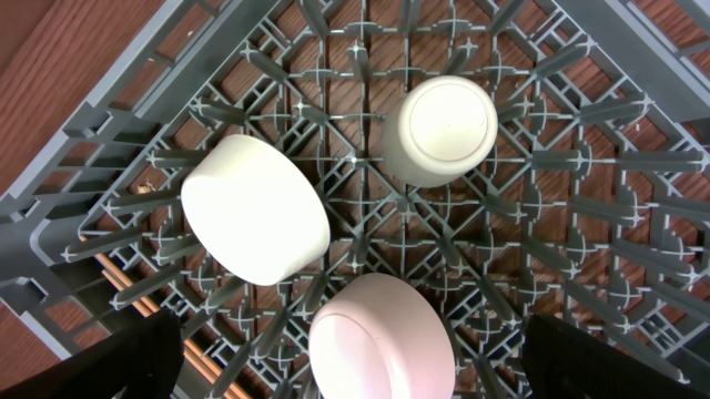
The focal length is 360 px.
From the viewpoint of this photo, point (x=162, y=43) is 0.270 m away.
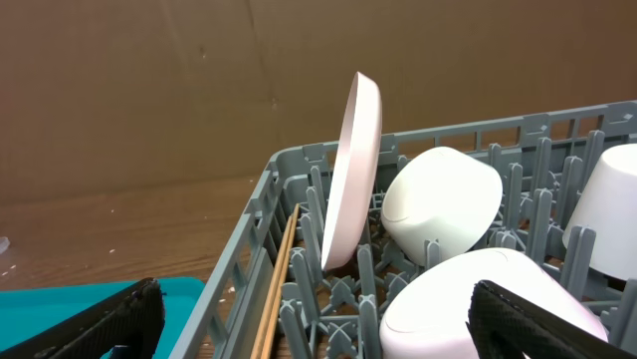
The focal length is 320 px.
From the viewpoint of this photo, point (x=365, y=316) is 0.202 m away.
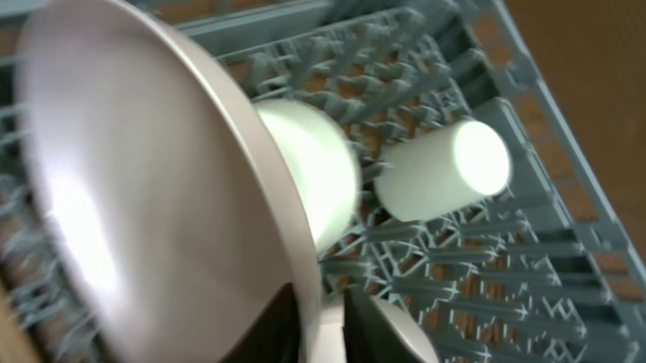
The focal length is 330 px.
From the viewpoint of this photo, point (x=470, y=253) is 0.295 m away.
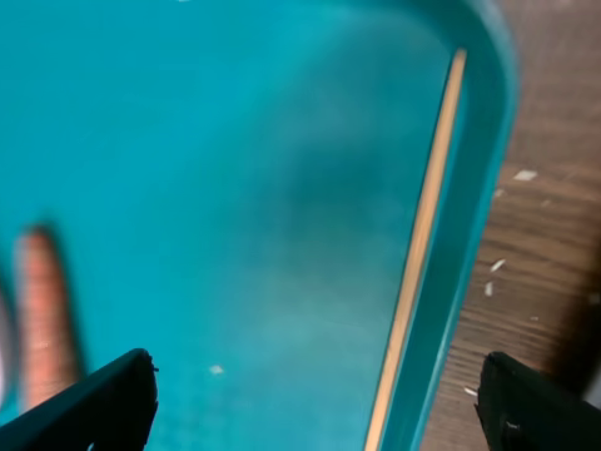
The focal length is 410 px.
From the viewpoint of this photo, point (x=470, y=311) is 0.177 m away.
